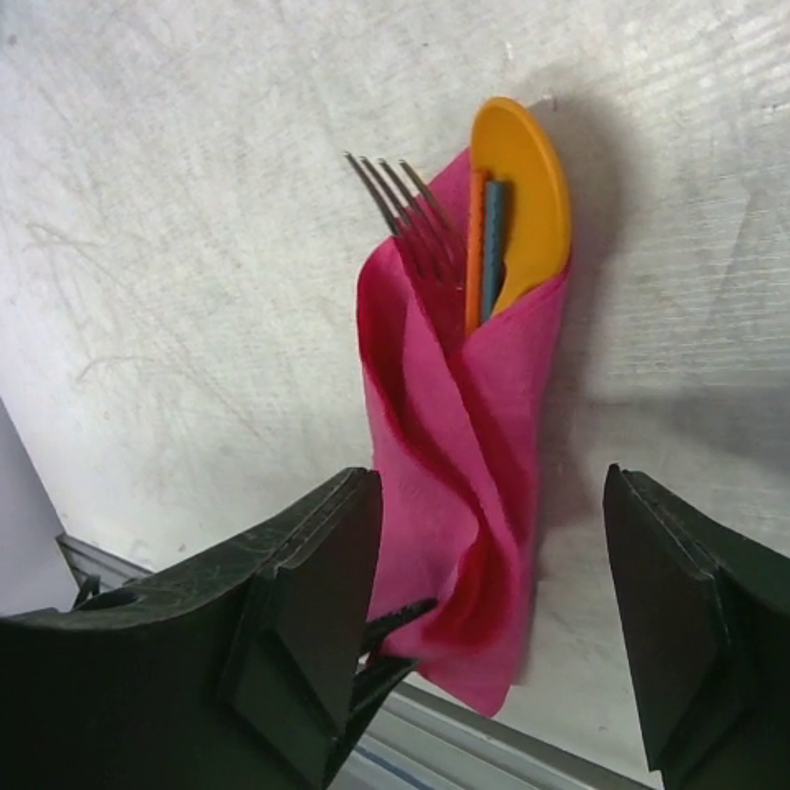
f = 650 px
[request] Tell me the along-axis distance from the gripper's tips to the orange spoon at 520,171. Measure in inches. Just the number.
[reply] 2.3
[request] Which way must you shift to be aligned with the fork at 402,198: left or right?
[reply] left
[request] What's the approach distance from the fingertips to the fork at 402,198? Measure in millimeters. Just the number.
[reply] 88
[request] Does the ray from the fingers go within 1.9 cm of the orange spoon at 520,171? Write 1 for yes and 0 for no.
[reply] 0
